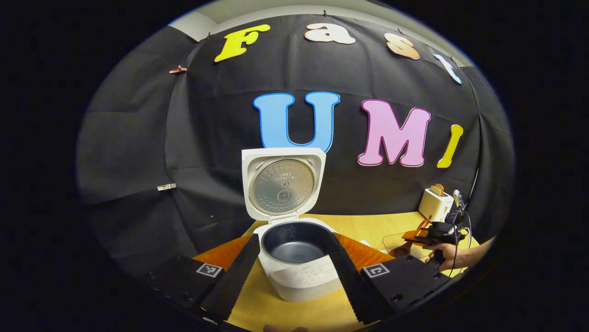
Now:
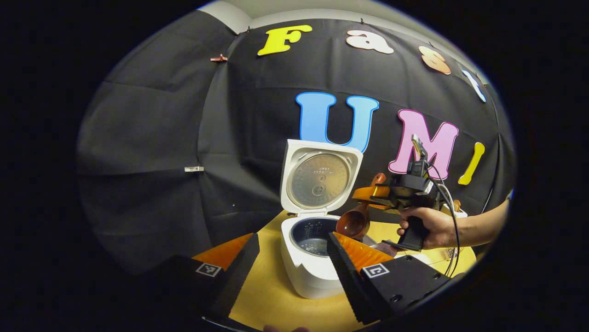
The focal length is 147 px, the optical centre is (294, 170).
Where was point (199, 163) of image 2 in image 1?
[170, 180]
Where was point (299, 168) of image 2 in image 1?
[259, 178]
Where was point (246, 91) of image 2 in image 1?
[205, 100]
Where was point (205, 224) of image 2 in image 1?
[190, 239]
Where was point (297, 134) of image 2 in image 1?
[259, 139]
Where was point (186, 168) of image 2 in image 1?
[159, 187]
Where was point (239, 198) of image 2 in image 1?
[216, 209]
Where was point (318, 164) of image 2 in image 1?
[278, 171]
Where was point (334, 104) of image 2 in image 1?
[293, 103]
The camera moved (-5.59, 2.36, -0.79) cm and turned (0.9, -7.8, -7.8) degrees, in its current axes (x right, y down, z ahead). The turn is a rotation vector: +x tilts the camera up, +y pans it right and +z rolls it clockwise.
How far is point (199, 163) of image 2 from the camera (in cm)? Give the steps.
Match in image 1: (170, 180)
Lens distortion: too large to triangulate
Depth by eye: about 61.7 cm
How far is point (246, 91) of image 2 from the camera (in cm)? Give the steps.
Match in image 1: (205, 100)
Lens distortion: too large to triangulate
Depth by eye: about 59.8 cm
